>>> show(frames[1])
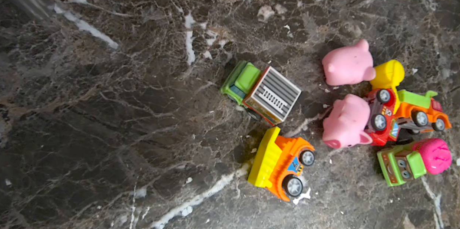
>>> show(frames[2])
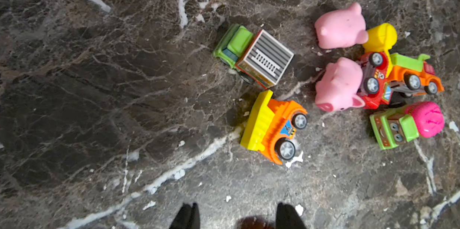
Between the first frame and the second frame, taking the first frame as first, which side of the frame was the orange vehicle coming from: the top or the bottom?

the bottom

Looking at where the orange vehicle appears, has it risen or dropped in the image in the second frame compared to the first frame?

risen

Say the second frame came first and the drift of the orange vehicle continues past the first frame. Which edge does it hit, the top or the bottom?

the bottom

